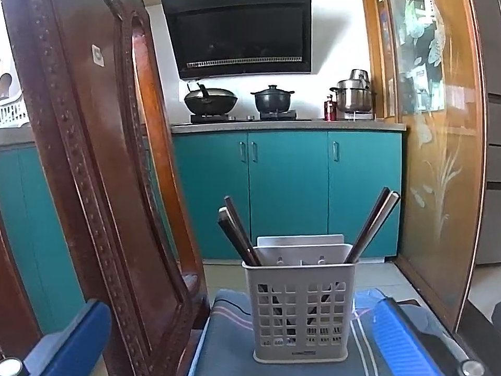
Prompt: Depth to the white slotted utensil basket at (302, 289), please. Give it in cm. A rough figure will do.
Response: ~37 cm

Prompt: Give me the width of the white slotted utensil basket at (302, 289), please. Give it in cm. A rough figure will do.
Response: ~13 cm

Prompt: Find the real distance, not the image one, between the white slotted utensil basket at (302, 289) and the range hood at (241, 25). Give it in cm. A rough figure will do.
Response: ~179 cm

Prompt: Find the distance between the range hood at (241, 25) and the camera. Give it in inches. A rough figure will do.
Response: ~67 in

